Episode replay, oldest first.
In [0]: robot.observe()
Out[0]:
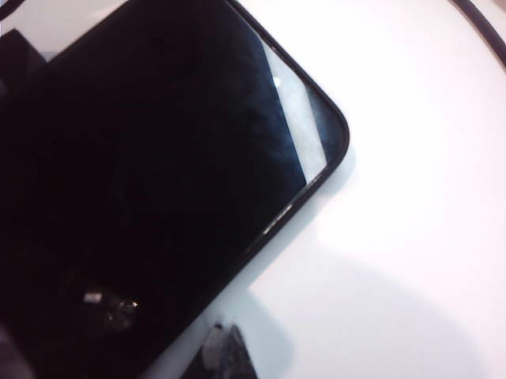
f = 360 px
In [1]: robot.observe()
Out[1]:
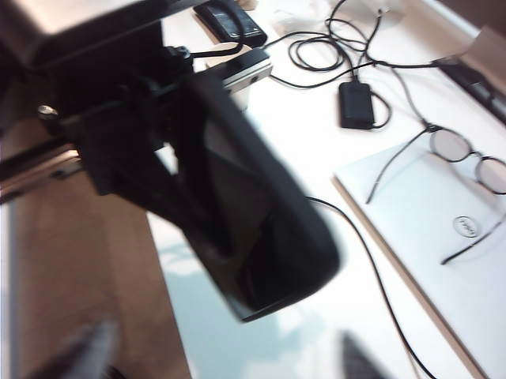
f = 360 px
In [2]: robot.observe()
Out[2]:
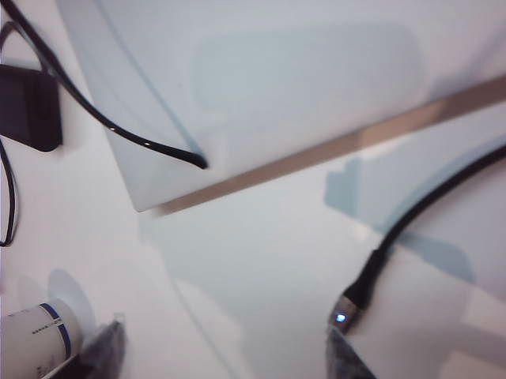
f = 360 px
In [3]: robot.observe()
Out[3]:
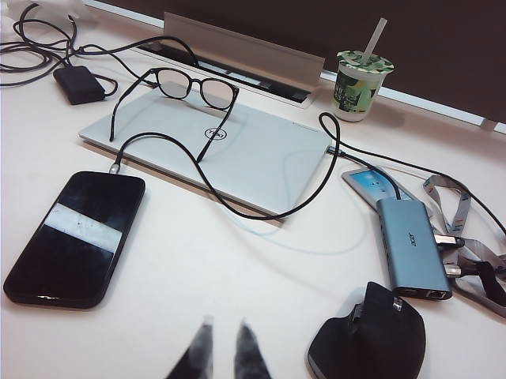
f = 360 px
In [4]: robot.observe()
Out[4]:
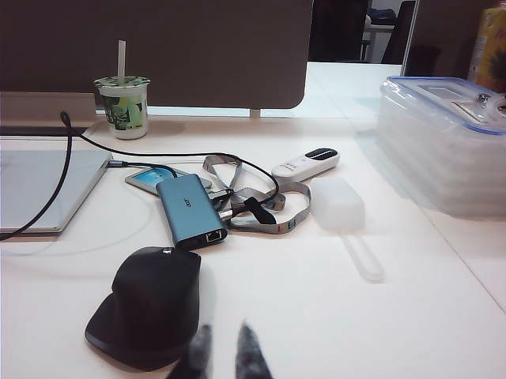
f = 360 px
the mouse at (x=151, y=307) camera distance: 25.5 centimetres
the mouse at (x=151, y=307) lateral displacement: Left: 6.9 centimetres
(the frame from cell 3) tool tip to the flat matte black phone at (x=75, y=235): 29.7 centimetres
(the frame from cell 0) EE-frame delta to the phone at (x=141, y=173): Left: 3.1 centimetres, up: 2.3 centimetres, forward: 4.3 centimetres
